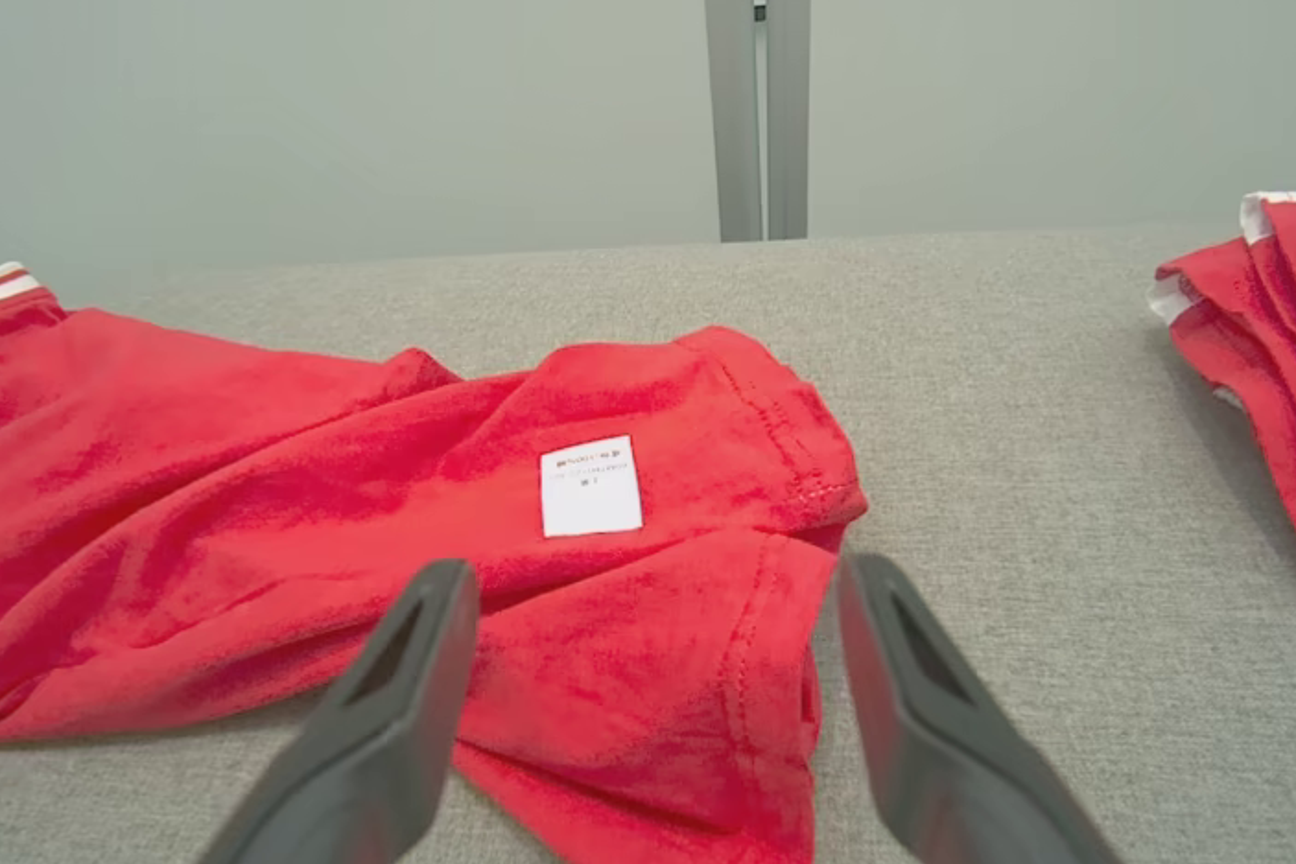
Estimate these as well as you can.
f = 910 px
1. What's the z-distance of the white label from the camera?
Looks like 9.8in.
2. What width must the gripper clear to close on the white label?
Close to 1.0in.
